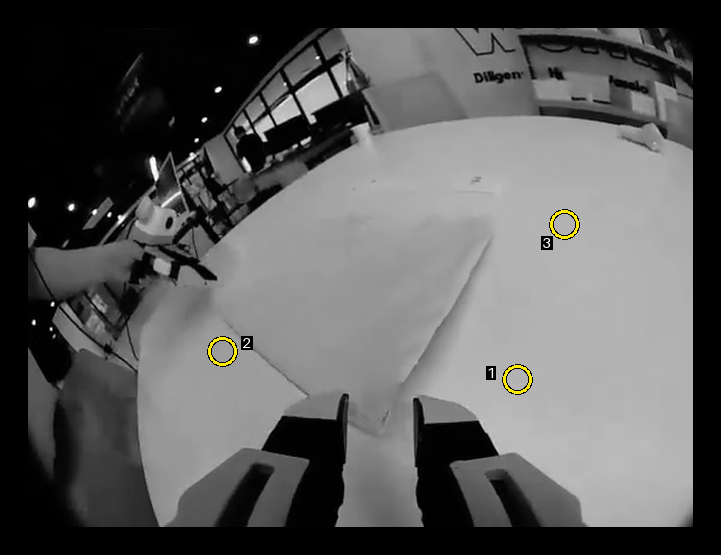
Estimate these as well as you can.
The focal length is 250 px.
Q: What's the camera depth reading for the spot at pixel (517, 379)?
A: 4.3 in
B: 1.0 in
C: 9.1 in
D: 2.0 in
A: A
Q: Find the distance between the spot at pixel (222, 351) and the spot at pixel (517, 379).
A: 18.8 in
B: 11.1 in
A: B
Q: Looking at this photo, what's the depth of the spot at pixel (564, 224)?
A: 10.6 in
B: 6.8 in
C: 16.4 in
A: B
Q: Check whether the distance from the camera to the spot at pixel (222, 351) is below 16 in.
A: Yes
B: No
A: A
